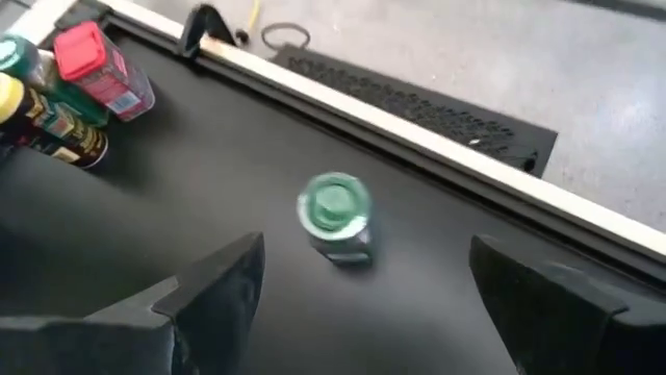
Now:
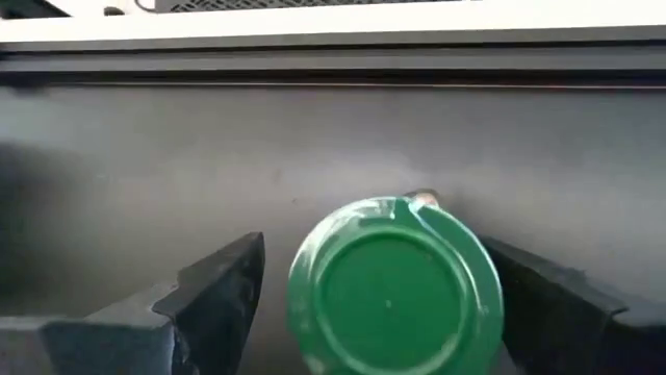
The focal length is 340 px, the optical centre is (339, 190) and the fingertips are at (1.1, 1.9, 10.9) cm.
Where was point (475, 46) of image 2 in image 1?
[430, 159]
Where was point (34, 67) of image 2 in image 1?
[213, 67]
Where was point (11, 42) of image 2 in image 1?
[208, 51]
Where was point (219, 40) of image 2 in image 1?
[313, 99]
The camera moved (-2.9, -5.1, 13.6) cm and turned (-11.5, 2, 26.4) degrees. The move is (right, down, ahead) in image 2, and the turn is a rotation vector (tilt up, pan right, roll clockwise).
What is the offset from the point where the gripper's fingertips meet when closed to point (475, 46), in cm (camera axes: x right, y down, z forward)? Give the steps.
In image 1: (430, 159)
Lens distortion: small
Without the rotation = (430, 159) rotated by (11.5, -2, -26.4) degrees = (382, 54)
Shift in x = 382 - 475 = -93 px
Pixels from centre = 382 - 339 = 43 px
Depth = (focal length · move right - pixels from centre · move ahead) / shift = (340 · (-2.9) - 43 · 13.6) / (-93) = (-986 - 584.8) / (-93) = -1570.8 / (-93) = 16.9 cm
Right of the camera = (x - centre x) · depth / focal length = (475 - 339) · 16.9 / 340 = 6.8 cm
Down from the camera = (y - centre y) · depth / focal length = (46 - 190) · 16.9 / 340 = -7.2 cm
Offset = (right, down, depth) - fingertips = (6.8, -7.2, 16.9) - (1.1, 1.9, 10.9) = (5.7, -9.1, 6.0) cm
Between the fingers? no
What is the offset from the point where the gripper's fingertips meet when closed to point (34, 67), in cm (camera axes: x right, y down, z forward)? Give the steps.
In image 1: (213, 67)
Lens distortion: small
Without the rotation = (213, 67) rotated by (11.5, -2, -26.4) degrees = (127, 64)
Shift in x = 127 - 34 = 93 px
Pixels from centre = 127 - 339 = -212 px
Depth = (focal length · move right - pixels from centre · move ahead) / shift = (340 · (-2.9) - (-212) · 13.6) / 93 = (-986 - (-2883.2)) / 93 = 1897.2 / 93 = 20.4 cm
Right of the camera ≈ -18.5 cm
Down from the camera ≈ -7.5 cm
Offset = (right, down, depth) - fingertips = (-18.5, -7.5, 20.4) - (1.1, 1.9, 10.9) = (-19.6, -9.4, 9.5) cm
Between the fingers? no
